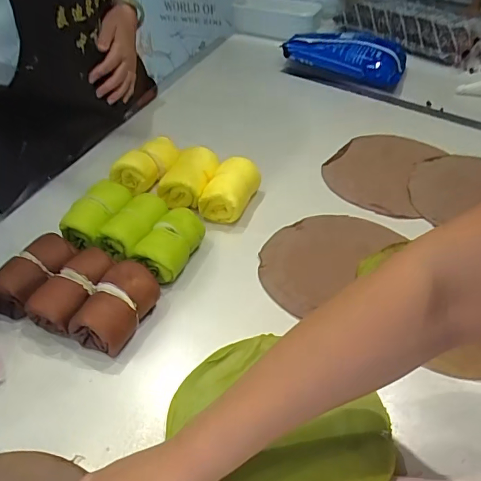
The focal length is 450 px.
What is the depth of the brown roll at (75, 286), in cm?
53.0
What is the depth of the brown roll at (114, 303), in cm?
51.2
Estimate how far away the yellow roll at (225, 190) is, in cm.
64.1
